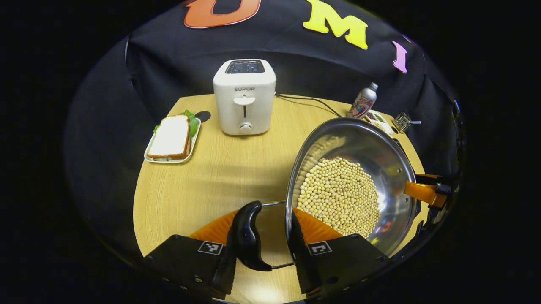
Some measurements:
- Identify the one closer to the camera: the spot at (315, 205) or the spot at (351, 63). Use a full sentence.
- From the camera's viewpoint, the closer of the spot at (315, 205) and the spot at (351, 63) is the spot at (315, 205).
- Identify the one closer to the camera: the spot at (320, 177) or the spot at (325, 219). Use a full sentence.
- From the camera's viewpoint, the closer of the spot at (320, 177) and the spot at (325, 219) is the spot at (325, 219).
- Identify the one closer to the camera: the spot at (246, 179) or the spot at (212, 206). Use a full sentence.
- From the camera's viewpoint, the closer of the spot at (246, 179) and the spot at (212, 206) is the spot at (212, 206).
